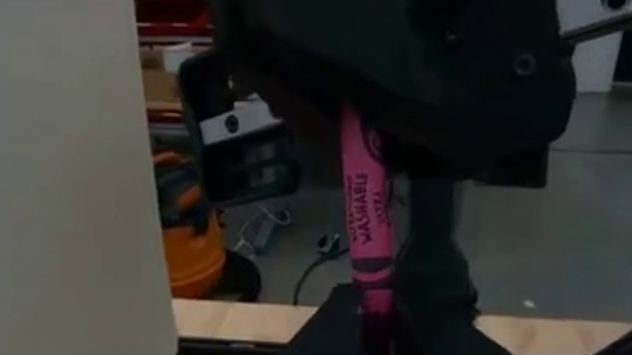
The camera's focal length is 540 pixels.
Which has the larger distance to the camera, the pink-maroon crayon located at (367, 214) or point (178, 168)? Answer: Point (178, 168)
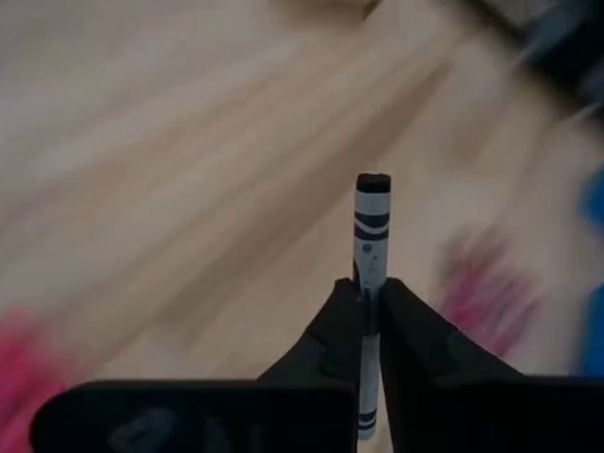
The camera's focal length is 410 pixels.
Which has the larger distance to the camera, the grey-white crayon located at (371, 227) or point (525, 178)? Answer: Point (525, 178)
